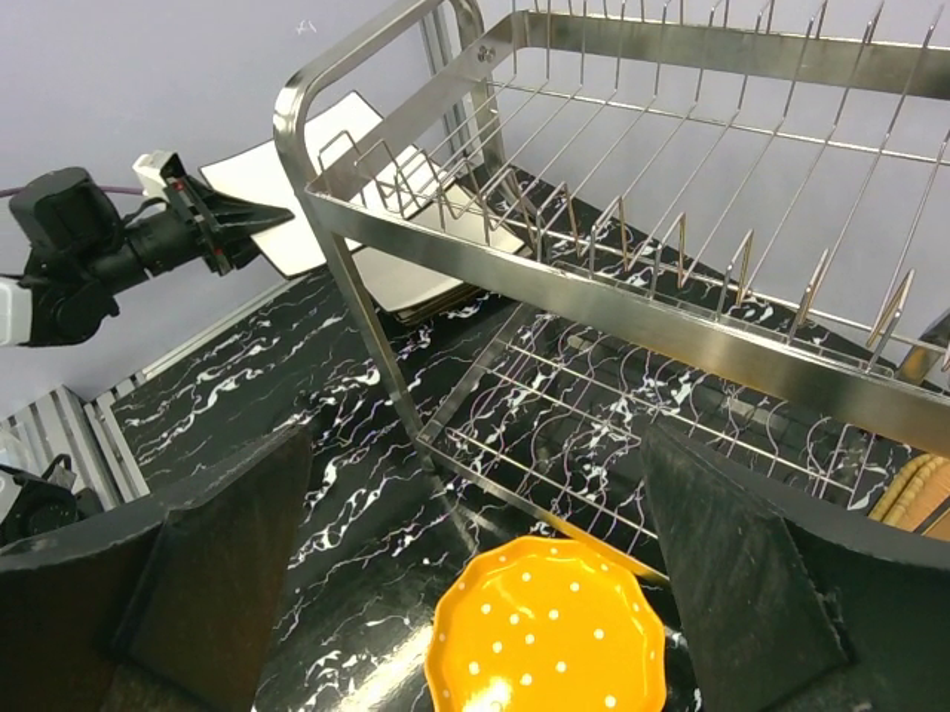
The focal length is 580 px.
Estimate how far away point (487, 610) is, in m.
0.517
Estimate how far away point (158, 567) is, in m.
0.081
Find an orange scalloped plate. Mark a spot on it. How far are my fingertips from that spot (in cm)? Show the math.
Where the fingertips would meet: pixel (473, 438), depth: about 14.9 cm
Orange scalloped plate: pixel (545, 626), depth: about 49.7 cm
Forward = object depth - fingertip depth = 49.7 - 14.9 = 34.8 cm
Right of the fingertips: about 5.7 cm
Down from the fingertips: about 20.8 cm
Distance = sqrt(forward^2 + right^2 + down^2) = sqrt(34.8^2 + 5.7^2 + 20.8^2) = 40.9 cm
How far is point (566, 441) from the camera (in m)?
0.633
